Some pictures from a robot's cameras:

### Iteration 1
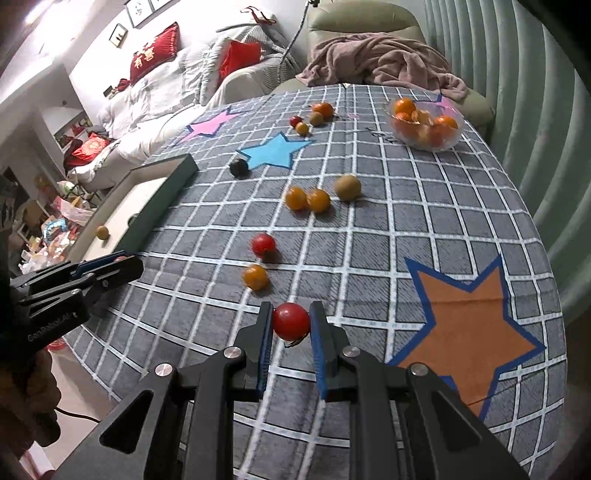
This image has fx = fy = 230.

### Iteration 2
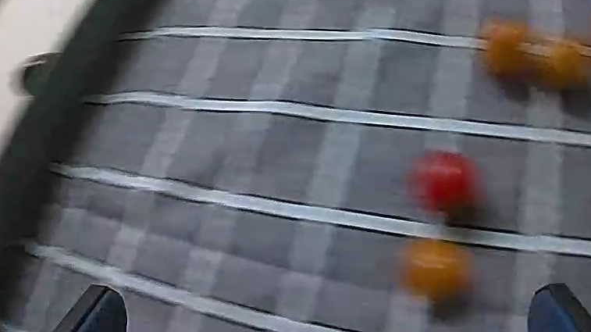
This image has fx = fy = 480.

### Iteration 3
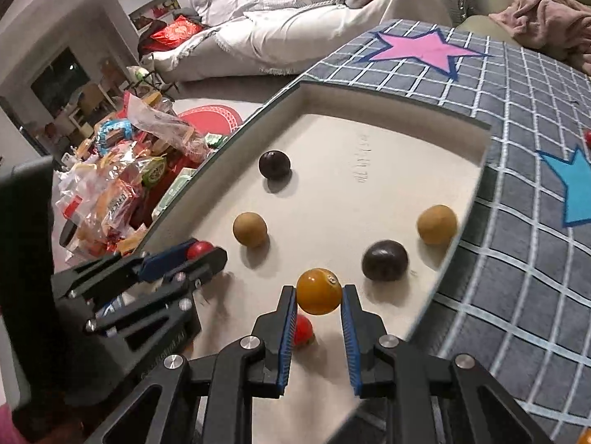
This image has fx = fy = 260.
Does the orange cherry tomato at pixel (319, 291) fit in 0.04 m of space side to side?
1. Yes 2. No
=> 1
